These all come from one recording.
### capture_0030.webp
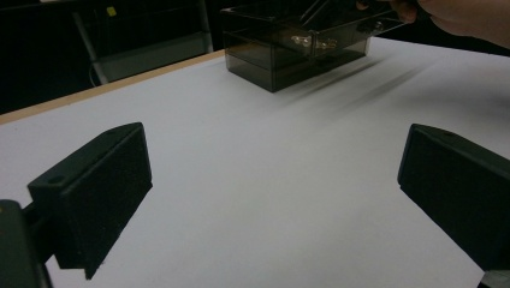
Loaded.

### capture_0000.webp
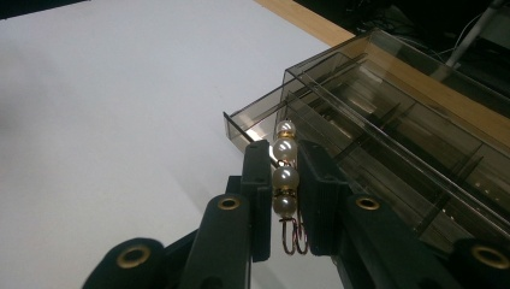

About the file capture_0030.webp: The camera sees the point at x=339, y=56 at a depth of 45.7 centimeters.
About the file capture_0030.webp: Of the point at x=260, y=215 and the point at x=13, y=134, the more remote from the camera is the point at x=13, y=134.
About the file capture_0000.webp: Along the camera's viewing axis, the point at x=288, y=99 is 22.8 centimeters out.
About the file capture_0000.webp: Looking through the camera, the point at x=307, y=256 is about 23.2 centimeters away.
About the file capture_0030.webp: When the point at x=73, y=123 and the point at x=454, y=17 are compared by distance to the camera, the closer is the point at x=454, y=17.
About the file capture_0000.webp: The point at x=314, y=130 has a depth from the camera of 22.3 centimeters.
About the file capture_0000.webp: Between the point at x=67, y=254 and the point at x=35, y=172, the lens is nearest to the point at x=67, y=254.
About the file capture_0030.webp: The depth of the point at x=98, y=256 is 6.6 centimeters.
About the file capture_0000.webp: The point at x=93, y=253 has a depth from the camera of 22.2 centimeters.
